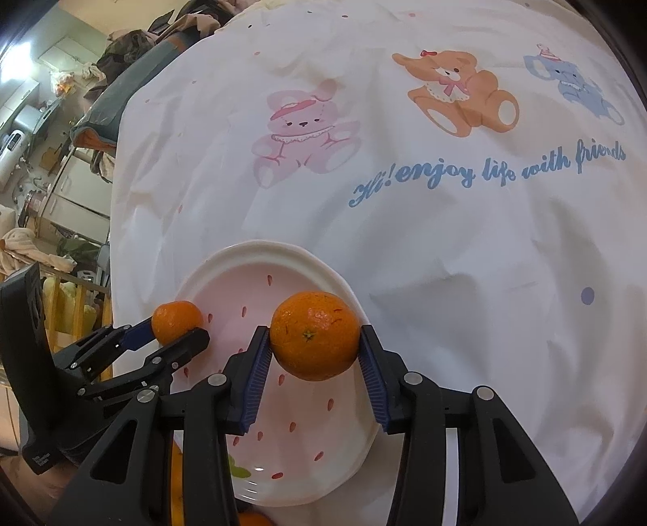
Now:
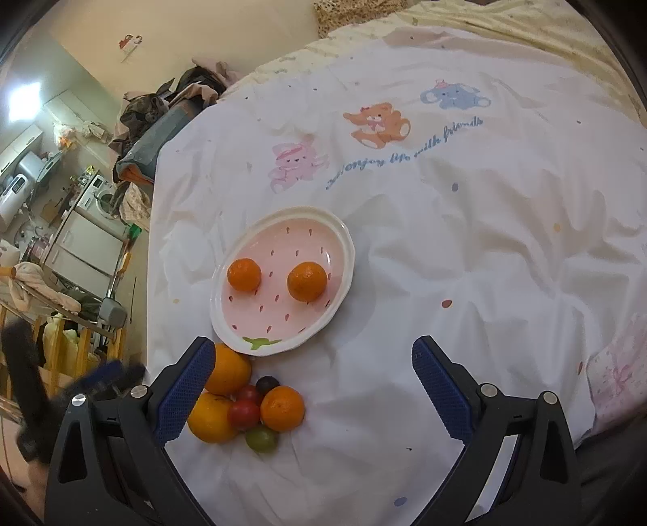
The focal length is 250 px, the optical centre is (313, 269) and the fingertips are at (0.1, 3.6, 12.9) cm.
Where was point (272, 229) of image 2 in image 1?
[244, 271]
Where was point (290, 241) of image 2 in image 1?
[273, 301]
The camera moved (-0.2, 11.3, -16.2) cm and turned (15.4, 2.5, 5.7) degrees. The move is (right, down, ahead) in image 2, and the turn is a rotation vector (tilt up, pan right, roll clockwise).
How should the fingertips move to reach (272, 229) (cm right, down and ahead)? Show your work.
Same point in image 1: (244, 271)
Lens distortion: small
Corrected for the turn = (244, 271) rotated by (-15.4, -2.5, -5.7) degrees = (233, 348)
Parallax in y = 348 − 229 = 119 px
Pixels from centre = 348 − 269 = 79 px
Depth = (focal length × move down − pixels from centre × move ahead) / parallax = (250 × 11.3 − 79 × (-16.2)) / 119 = (2825 − (-1279.8)) / 119 = 4104.8 / 119 = 34.5 cm
Right of the camera = (x − centre x) × depth / focal length = (272 − 313) × 34.5 / 250 = -5.7 cm
Down from the camera = (y − centre y) × depth / focal length = (229 − 269) × 34.5 / 250 = -5.5 cm
From the fingertips = (right, down, depth) − fingertips = (-5.7, -5.5, 34.5) − (0.1, 3.6, 12.9) = (-5.8, -9.1, 21.6) cm
Between the fingers? no
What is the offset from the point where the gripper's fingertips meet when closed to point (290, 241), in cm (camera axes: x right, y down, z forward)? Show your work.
Same point in image 1: (273, 301)
Lens distortion: small
Corrected for the turn = (273, 301) rotated by (-15.4, -2.5, -5.7) degrees = (265, 379)
Parallax in y = 379 − 241 = 138 px
Pixels from centre = 379 − 269 = 110 px
Depth = (focal length × move down − pixels from centre × move ahead) / parallax = (250 × 11.3 − 110 × (-16.2)) / 138 = (2825 − (-1782)) / 138 = 4607 / 138 = 33.4 cm
Right of the camera = (x − centre x) × depth / focal length = (290 − 313) × 33.4 / 250 = -3.1 cm
Down from the camera = (y − centre y) × depth / focal length = (241 − 269) × 33.4 / 250 = -3.7 cm
From the fingertips = (right, down, depth) − fingertips = (-3.1, -3.7, 33.4) − (0.1, 3.6, 12.9) = (-3.2, -7.3, 20.5) cm
Between the fingers? no
